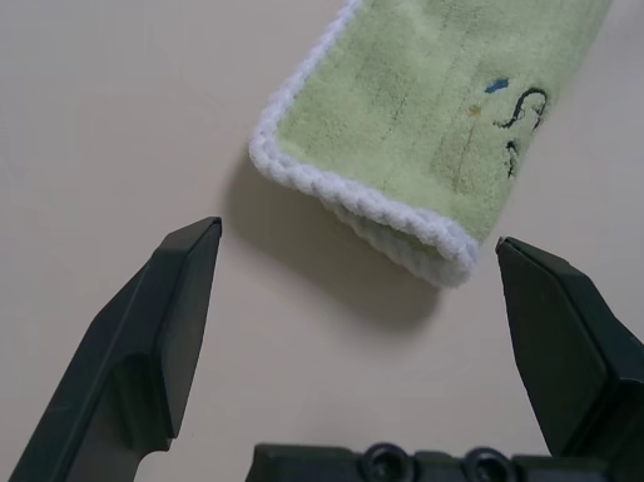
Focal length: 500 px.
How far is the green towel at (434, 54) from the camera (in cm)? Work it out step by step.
True span ≈ 9.7 cm
Endpoints: (343, 7), (548, 114)
Span in the image = sqrt((548 - 343)^2 + (114 - 7)^2) = 231 px
Depth = focal length * true span / span in the image = 500 * 9.7 / 231 = 21.0 cm
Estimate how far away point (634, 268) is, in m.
0.187
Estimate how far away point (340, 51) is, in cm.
20.6
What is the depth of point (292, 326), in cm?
18.4
